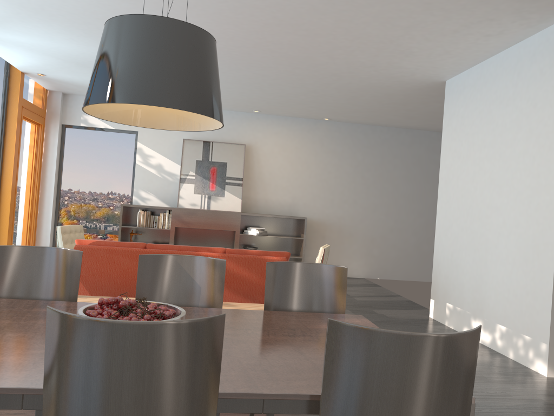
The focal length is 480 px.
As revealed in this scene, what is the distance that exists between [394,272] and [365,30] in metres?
6.19

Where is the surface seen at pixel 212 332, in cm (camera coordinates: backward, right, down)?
(-129, -17, 35)

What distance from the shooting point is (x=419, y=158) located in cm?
1002

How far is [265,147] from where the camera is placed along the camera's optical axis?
9579mm

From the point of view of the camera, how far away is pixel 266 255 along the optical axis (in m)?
4.77

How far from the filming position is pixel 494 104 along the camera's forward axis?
5245mm

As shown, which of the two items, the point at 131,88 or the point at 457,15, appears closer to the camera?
the point at 131,88

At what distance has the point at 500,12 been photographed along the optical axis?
4.24m

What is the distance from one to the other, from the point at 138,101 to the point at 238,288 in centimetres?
324

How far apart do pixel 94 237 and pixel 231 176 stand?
2.87 metres

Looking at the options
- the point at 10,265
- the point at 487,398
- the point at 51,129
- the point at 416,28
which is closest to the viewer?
the point at 10,265

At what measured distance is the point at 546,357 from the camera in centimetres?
416

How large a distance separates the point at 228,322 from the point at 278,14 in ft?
11.0

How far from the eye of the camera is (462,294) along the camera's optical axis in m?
5.59

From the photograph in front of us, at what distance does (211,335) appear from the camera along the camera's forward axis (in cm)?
129

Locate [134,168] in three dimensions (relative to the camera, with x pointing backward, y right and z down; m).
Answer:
(-9.28, -2.75, -0.68)

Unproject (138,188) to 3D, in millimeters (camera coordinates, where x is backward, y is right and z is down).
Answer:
(-9241, -2673, -300)

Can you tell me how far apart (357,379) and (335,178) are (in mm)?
8569

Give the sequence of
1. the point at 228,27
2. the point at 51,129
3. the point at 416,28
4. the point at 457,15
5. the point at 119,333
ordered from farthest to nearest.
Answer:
the point at 51,129 > the point at 228,27 > the point at 416,28 > the point at 457,15 > the point at 119,333

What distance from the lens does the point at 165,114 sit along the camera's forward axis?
2.25m

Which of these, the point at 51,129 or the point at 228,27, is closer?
the point at 228,27

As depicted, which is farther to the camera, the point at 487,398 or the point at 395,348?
the point at 487,398

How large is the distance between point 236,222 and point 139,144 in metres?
2.45
